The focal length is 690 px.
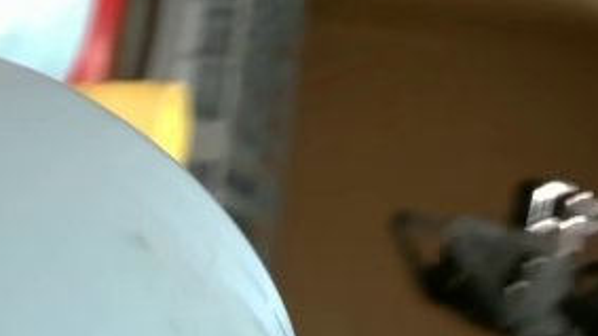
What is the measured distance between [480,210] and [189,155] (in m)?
0.622

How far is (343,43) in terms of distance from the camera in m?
1.086

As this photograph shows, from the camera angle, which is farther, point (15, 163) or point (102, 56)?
point (102, 56)

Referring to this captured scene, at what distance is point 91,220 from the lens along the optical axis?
6.5 cm

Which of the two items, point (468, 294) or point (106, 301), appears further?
point (468, 294)

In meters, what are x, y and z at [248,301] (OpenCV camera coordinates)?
(-0.006, 0.014, 0.075)

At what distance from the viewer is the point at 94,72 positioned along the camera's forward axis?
19.35 inches

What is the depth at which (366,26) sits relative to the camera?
3.578ft

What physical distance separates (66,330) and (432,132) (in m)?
1.040

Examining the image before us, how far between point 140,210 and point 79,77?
0.429m

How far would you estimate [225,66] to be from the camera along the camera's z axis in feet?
1.868

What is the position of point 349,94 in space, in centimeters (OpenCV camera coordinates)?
(7.9, -11.7, 107.7)

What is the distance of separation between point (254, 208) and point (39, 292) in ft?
2.774

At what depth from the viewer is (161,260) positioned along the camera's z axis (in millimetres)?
68

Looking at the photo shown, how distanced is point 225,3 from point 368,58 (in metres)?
0.536

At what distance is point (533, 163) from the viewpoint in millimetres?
1055

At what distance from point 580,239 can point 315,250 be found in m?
0.582

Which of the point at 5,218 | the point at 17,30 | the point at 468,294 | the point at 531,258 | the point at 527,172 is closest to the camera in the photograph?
the point at 5,218

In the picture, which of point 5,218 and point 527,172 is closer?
point 5,218

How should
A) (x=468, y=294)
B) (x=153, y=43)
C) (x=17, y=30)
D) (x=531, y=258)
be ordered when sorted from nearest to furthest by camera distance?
(x=17, y=30)
(x=531, y=258)
(x=468, y=294)
(x=153, y=43)

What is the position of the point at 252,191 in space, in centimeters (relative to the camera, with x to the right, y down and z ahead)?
(-5.9, 2.9, 87.0)

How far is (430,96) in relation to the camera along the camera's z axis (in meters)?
1.075

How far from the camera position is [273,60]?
0.904 meters
